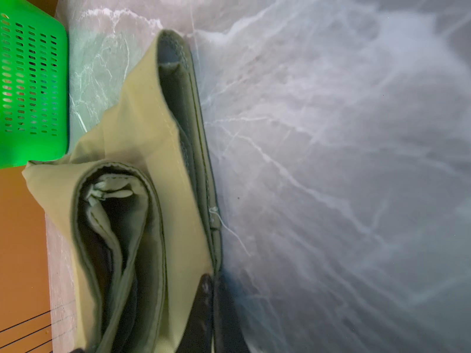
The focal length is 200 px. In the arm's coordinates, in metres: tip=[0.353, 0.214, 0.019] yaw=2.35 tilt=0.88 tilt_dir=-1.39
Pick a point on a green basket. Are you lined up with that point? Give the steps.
Green basket: at (16, 42)
Going straight down, the gripper lands at: (219, 278)
Error right in the picture ≈ -0.289 m
Error up in the picture ≈ 0.203 m
Picture right, in the arm's axes = (cos(yaw), sin(yaw)) = (cos(2.35), sin(2.35)) = (-0.703, 0.711)
Picture up, in the arm's axes = (-sin(yaw), cos(yaw)) = (-0.711, -0.703)
Move = error right × picture right + error up × picture up = -0.289 × (-0.703, 0.711) + 0.203 × (-0.711, -0.703) = (0.059, -0.348) m
Target = tip + move = (0.353, 0.214) + (0.059, -0.348) = (0.412, -0.134) m
Distance to move = √(0.059² + (-0.348)²) = 0.353 m
Lined up (within 0.02 m)? 0.353 ≥ 0.02, so no
